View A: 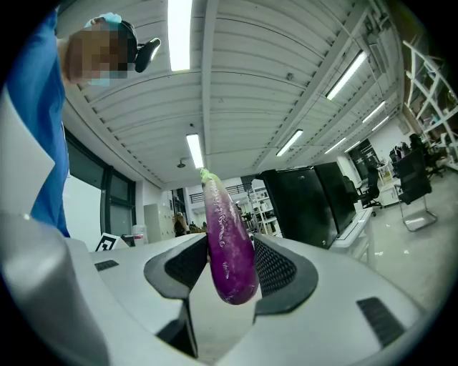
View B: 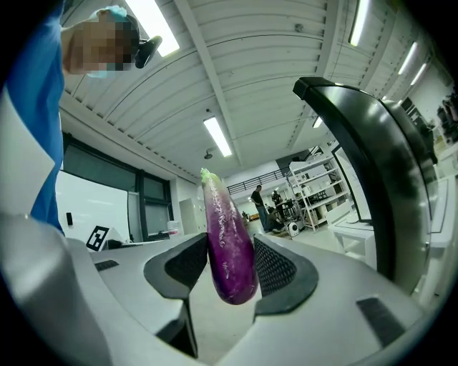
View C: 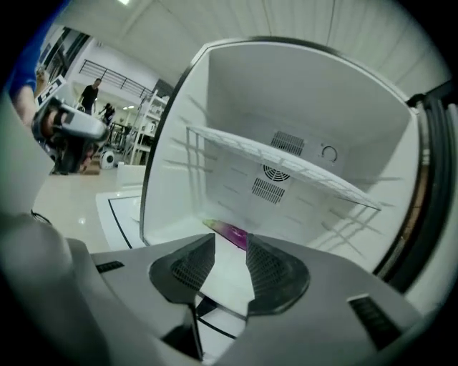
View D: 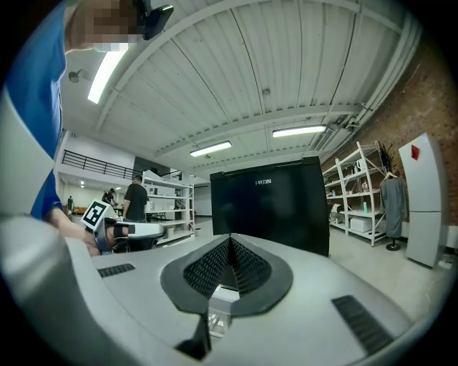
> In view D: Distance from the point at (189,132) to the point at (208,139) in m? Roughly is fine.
Roughly 0.6 m in a straight line.
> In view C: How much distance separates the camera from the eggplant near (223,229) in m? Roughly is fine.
The depth is 0.3 m.
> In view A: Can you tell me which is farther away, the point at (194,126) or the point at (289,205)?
The point at (194,126) is farther.
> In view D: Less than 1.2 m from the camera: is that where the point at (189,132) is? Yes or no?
No
